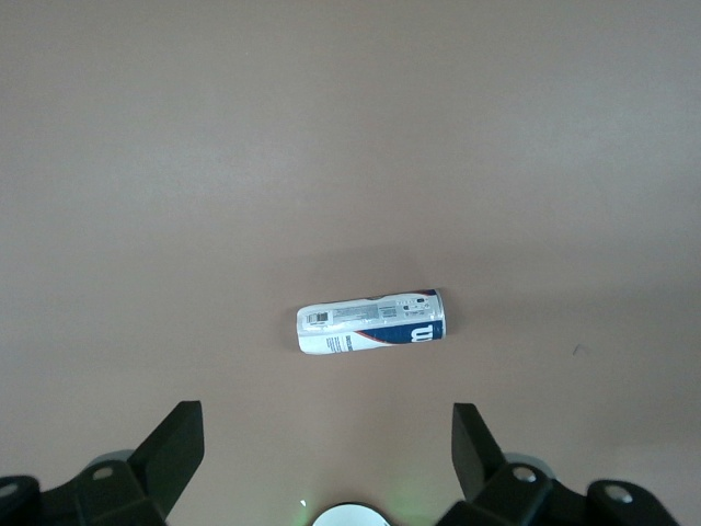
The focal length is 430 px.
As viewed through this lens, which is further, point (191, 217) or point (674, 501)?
point (674, 501)

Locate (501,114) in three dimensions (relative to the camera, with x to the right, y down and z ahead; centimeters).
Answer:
(21.7, -22.5, 62.2)

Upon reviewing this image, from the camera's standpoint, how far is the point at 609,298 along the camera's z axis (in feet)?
2.17

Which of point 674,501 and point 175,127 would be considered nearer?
point 175,127

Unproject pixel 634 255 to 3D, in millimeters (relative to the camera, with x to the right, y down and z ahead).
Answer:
(435, -18, 652)

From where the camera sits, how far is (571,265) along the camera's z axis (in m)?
0.65

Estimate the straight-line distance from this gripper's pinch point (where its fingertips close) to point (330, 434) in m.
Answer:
0.57

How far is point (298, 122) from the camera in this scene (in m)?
0.62

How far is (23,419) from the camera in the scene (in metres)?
0.69

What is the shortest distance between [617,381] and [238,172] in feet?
2.25

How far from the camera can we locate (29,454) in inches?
27.71

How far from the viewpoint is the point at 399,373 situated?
682 millimetres

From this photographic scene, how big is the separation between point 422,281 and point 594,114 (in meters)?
0.35

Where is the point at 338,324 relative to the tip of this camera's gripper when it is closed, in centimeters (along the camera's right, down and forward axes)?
(-1.0, 1.7, 42.9)

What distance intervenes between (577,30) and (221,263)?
24.64 inches

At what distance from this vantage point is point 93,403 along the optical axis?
0.69 m

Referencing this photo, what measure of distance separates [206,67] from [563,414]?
775 mm

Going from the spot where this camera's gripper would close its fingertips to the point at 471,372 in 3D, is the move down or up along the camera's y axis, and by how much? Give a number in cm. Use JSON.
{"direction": "down", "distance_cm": 10.5}

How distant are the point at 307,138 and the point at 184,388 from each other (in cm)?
44.3

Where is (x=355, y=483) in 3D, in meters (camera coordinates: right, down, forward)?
(0.003, 0.364, 0.711)

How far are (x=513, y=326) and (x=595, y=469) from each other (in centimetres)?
29.3

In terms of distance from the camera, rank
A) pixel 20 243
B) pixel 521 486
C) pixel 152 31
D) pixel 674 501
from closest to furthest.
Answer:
pixel 521 486 → pixel 152 31 → pixel 20 243 → pixel 674 501

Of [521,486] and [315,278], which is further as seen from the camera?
[315,278]

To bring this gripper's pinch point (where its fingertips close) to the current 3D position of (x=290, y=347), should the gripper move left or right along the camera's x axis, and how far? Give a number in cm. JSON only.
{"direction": "left", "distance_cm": 9.0}

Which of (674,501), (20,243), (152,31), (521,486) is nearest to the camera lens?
(521,486)

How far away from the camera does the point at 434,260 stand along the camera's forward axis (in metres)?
0.66

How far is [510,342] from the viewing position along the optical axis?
67.3cm
